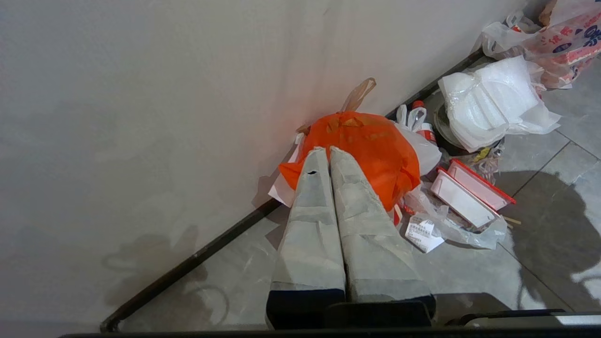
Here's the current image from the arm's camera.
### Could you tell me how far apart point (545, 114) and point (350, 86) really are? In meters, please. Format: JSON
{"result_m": 0.519}

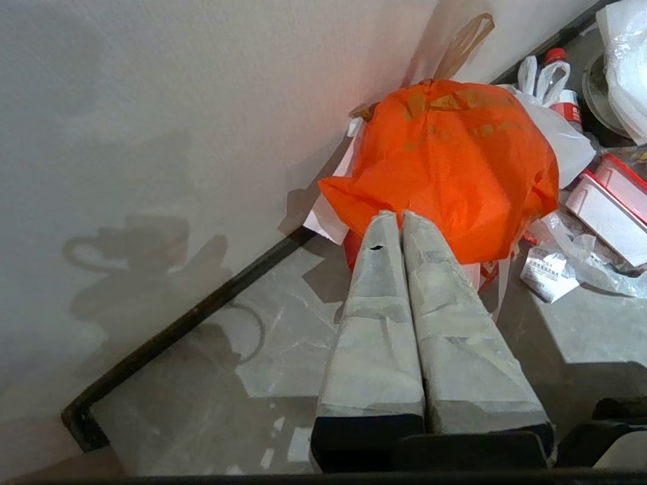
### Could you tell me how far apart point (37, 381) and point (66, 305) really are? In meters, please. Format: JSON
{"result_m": 0.169}

